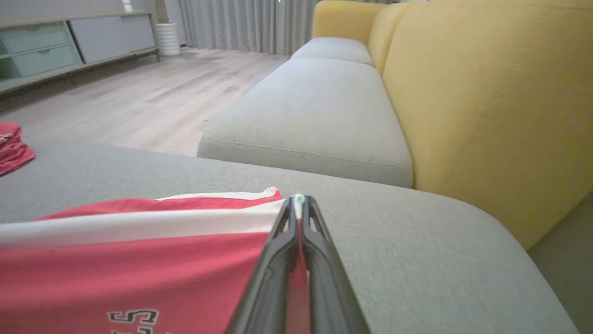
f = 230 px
Of pixel x=232, y=118 and the yellow backrest located at x=487, y=92, the one nearer the lens is the yellow backrest located at x=487, y=92.
Along the camera's viewing axis, pixel x=323, y=75 is 1.0 meters out.
Pixel x=194, y=137 is at a depth of 1.3 meters.
Seen from the camera, pixel x=241, y=28 lies at a depth of 3.2 meters.
Measured from the camera, pixel x=287, y=33 is 3.2 meters away.
In this photo, of pixel x=224, y=48 and pixel x=61, y=61, the more distant one is pixel x=224, y=48.
The straight-line distance between the yellow backrest located at x=487, y=92 and pixel x=287, y=33 is 3.4 meters.
The Euclidean distance from pixel x=61, y=61 to pixel x=194, y=137 measures 1.5 meters.
